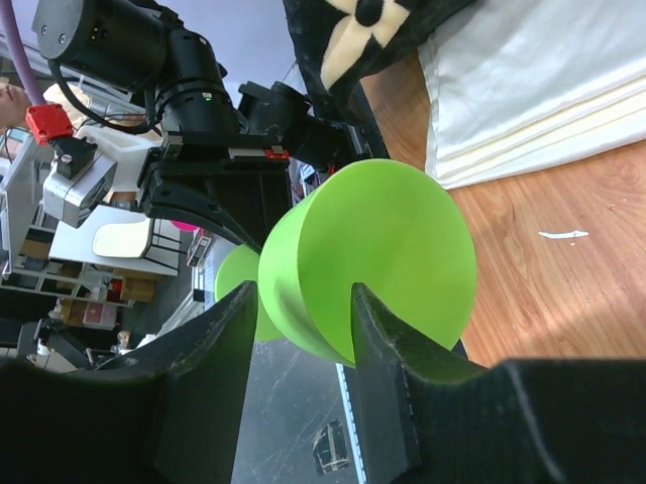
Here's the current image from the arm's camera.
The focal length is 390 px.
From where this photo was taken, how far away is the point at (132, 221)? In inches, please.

around 161.1 in

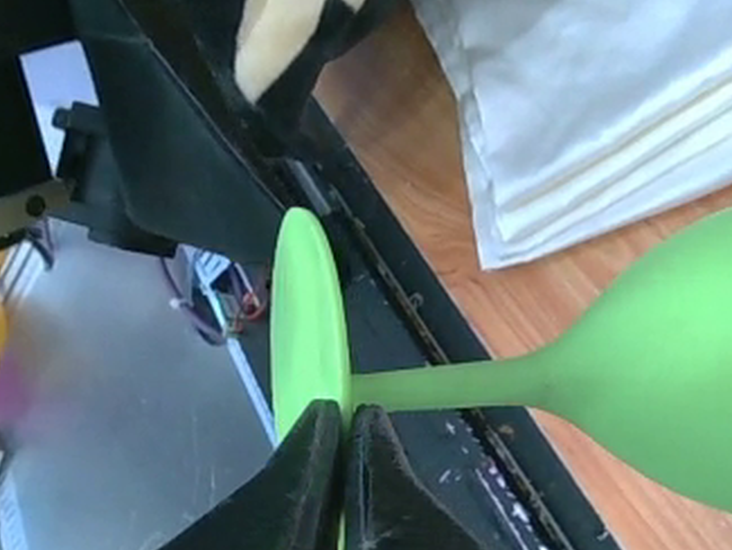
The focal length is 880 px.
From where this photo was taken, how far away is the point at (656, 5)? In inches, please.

around 15.5 in

